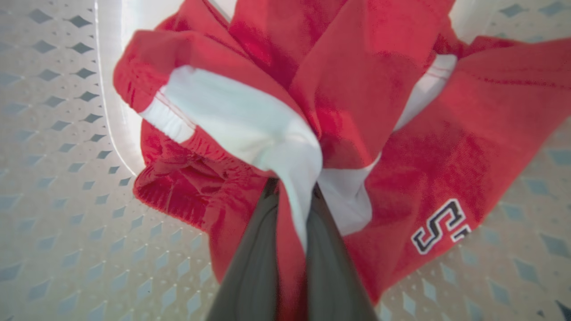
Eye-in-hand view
measured distance the surface at x=180, y=224 to the surface at x=101, y=251: 45 millimeters
the surface at x=90, y=35 distance from viewpoint: 99 millimeters
distance camera to the surface at x=86, y=133: 110 millimeters
dist the surface at x=121, y=301 to the surface at x=63, y=182: 64 millimeters
lens-to-surface at x=101, y=106 distance: 114 millimeters
the surface at x=180, y=224 vs the surface at x=63, y=182 nearer: The surface at x=63, y=182
viewer distance to the surface at x=101, y=251: 106 millimeters
